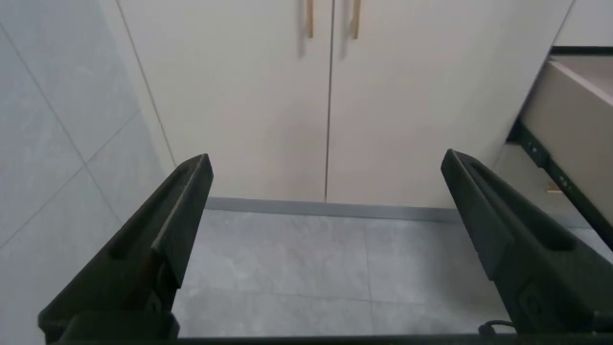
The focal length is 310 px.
Guess how far the cabinet doors at column 329, row 96 is from the lens.
A) 13.6 inches
B) 3.6 inches
C) 7.0 inches
D) 26.5 inches
D
If I drew a straight line from the spot at pixel column 108, row 144 to the spot at pixel column 504, row 137, how long would it be?
A) 16.8 inches
B) 33.6 inches
B
Which of the spot at pixel column 504, row 137 or the spot at pixel column 147, row 18 is the shorter distance from the camera?
A) the spot at pixel column 504, row 137
B) the spot at pixel column 147, row 18
B
Estimate how far from the lens the spot at pixel column 491, row 91 is.
A) 5.9 inches
B) 51.6 inches
C) 25.0 inches
D) 12.1 inches
C
What is the direct line distance between the spot at pixel column 147, row 18 and the cabinet doors at column 329, row 96?
A) 15.1 inches
B) 25.1 inches
A
how far away is the spot at pixel column 491, row 91 from the spot at pixel column 484, row 119
A) 8.2 inches
B) 2.6 inches
C) 4.6 inches
D) 1.5 inches
B
how far away is the spot at pixel column 108, row 144 from the camera in this shot
A) 46.0 inches
B) 24.6 inches
C) 13.2 inches
D) 7.0 inches
B
